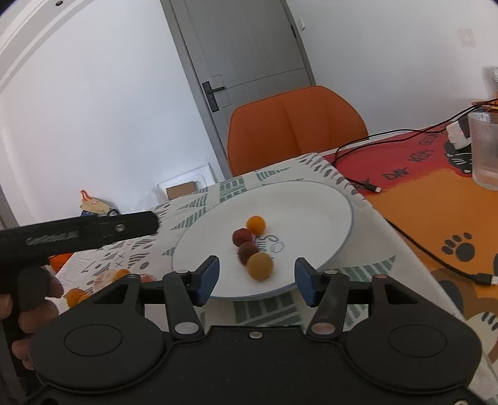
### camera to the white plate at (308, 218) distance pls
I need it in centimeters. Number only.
27.6

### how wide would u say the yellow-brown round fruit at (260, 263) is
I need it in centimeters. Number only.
2.5

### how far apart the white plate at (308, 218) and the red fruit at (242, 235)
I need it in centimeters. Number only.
8.1

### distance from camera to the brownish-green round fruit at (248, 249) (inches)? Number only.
9.8

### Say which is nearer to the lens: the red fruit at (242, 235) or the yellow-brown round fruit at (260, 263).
yellow-brown round fruit

